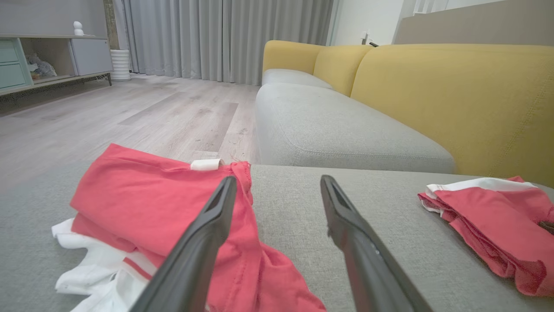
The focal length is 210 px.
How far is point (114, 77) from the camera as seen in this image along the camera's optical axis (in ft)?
8.12

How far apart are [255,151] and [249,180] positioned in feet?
3.50

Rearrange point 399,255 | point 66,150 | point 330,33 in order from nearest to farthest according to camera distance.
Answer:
point 399,255, point 66,150, point 330,33

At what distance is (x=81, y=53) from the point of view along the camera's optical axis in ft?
5.91

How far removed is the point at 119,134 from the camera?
1.24 m

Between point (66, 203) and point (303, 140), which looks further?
point (303, 140)

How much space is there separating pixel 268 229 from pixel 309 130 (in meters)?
0.44

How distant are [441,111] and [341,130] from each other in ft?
1.44

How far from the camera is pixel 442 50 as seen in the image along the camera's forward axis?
0.81 metres

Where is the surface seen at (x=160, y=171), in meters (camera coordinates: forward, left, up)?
(0.195, 0.108, -0.006)

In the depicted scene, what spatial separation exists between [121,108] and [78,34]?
112.3 cm

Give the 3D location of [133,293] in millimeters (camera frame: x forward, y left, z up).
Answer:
(145, 102, -90)

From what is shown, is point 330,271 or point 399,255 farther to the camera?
point 399,255

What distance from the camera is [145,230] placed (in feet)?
0.48

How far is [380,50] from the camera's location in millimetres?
1242

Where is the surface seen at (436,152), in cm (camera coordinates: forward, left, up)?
(63.0, -48.1, 4.1)

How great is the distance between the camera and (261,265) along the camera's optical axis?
5.86 inches

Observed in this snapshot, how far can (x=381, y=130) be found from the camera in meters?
0.67

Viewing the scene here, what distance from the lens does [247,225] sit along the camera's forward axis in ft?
0.51

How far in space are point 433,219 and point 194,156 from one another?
106.5 centimetres

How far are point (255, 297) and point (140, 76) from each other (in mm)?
3623

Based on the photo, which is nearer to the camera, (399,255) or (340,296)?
(340,296)

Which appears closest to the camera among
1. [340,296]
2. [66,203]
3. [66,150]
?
[340,296]
